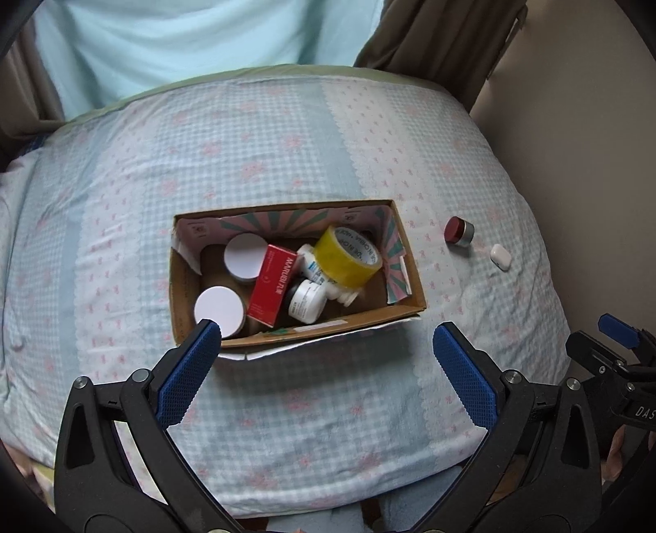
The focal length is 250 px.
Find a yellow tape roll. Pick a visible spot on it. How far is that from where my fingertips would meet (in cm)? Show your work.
Where the fingertips would meet: pixel (328, 317), depth: about 13.1 cm
Yellow tape roll: pixel (347, 258), depth: about 32.4 cm
Ahead = object depth - fingertip depth = 32.4 - 13.1 = 19.3 cm
Right of the fingertips: about 2.4 cm
Down from the fingertips: about -2.7 cm
Total distance = sqrt(ahead^2 + right^2 + down^2) = sqrt(19.3^2 + 2.4^2 + (-2.7)^2) = 19.6 cm
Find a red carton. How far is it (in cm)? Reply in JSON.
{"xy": [279, 263], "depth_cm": 31.5}
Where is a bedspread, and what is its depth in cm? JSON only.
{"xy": [331, 422], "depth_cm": 30.7}
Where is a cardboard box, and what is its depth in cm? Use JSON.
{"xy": [392, 297], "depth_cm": 37.3}
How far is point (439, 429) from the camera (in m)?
0.317
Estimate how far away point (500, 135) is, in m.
0.711
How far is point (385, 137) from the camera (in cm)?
52.9
